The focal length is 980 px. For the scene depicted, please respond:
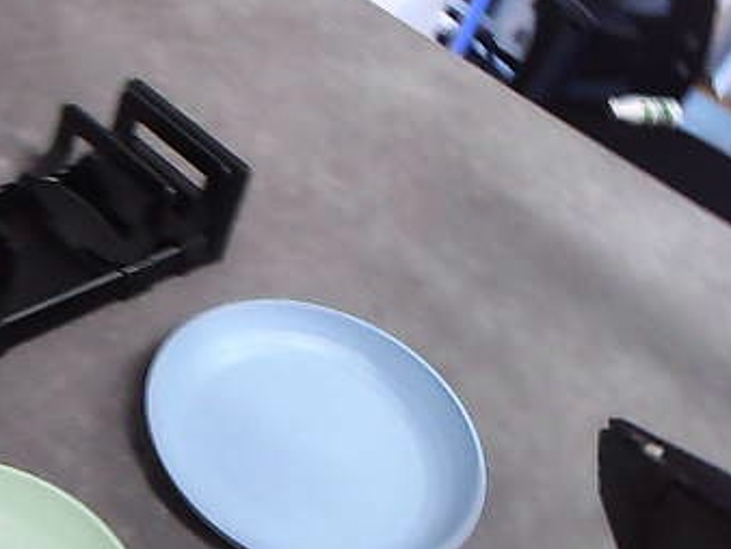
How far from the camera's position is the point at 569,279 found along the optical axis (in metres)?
0.803

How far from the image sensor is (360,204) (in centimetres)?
78.3

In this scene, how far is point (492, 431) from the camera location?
2.095 ft

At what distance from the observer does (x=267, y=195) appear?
0.750 m

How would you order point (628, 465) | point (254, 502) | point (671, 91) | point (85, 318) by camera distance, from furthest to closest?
1. point (671, 91)
2. point (85, 318)
3. point (254, 502)
4. point (628, 465)

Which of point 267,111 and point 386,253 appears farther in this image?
point 267,111

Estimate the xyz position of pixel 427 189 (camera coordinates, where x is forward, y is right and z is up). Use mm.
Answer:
(835, 52, 72)

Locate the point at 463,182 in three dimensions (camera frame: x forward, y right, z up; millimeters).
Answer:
(865, 85, 80)

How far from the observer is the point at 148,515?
1.631 ft

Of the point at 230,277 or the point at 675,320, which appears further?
the point at 675,320

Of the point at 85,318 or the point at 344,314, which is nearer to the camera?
the point at 85,318

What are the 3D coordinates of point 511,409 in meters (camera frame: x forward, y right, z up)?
(0.660, 0.095, -0.089)

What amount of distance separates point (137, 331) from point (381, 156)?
0.331 m

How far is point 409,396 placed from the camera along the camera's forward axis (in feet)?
2.036

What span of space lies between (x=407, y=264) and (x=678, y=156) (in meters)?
1.215

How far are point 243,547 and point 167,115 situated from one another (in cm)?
29.6

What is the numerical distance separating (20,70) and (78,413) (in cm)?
35.3

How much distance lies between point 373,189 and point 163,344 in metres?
0.295

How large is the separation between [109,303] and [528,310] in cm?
32.0

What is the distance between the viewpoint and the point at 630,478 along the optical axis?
0.127m

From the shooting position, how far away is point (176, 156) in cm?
70.8

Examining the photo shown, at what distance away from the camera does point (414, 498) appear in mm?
567

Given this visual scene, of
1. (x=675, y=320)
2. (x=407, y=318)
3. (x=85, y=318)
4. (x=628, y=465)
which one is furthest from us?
(x=675, y=320)
